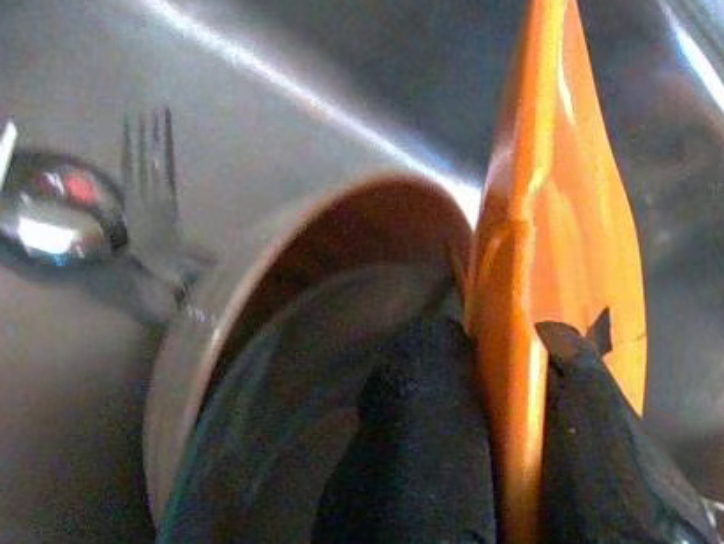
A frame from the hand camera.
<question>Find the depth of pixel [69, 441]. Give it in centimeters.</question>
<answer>20.8 centimeters.</answer>
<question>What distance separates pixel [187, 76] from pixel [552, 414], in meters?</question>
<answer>0.236 meters.</answer>
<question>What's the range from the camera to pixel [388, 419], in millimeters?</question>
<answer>68 millimeters.</answer>
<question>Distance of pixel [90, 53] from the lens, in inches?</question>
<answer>9.8 inches.</answer>
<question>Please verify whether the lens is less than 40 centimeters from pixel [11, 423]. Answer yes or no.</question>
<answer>Yes.</answer>
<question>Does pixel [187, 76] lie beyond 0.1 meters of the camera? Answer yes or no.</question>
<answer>Yes.</answer>
